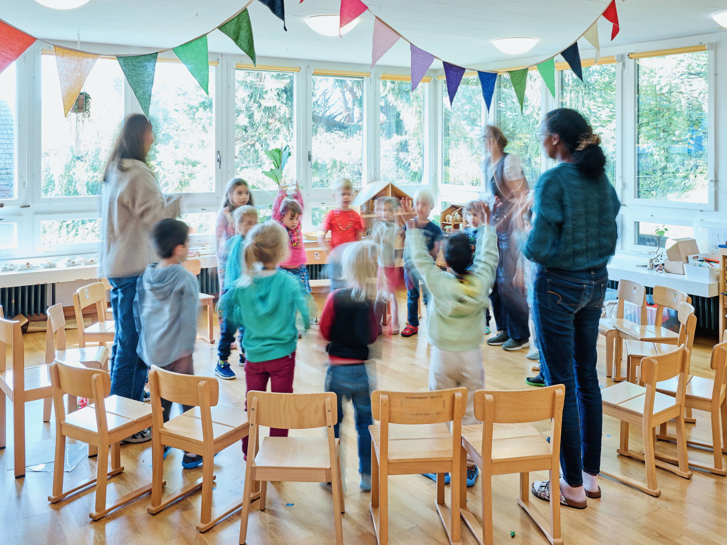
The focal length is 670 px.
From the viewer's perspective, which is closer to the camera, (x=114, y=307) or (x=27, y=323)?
(x=114, y=307)

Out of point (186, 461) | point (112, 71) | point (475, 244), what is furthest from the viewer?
point (112, 71)

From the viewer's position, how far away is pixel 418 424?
240cm

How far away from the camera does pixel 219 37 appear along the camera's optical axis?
6.14 m

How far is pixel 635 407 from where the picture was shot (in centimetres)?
294

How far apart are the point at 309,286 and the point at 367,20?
2.11 m

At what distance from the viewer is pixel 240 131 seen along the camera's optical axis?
23.6 feet

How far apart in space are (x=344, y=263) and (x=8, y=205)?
15.1 ft

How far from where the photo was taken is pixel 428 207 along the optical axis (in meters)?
4.94

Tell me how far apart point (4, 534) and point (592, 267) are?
8.00 ft

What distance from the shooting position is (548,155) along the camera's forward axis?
2.67 m

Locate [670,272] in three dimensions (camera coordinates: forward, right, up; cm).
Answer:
(557, 255, 0)

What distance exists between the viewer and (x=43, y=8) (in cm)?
467

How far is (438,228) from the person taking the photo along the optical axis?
17.1 feet

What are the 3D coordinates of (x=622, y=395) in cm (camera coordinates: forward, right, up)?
(308, 120, -57)

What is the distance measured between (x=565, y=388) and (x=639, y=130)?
14.7ft

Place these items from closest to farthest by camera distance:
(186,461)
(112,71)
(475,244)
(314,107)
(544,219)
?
(544,219)
(186,461)
(475,244)
(112,71)
(314,107)

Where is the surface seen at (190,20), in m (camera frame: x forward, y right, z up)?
(5.14, -1.31, 1.91)

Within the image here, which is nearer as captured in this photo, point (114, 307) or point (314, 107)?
point (114, 307)

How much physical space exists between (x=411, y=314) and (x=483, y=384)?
2848 mm

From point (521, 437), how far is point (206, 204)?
5257 millimetres

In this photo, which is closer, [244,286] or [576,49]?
[244,286]

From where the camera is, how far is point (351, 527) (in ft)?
8.41
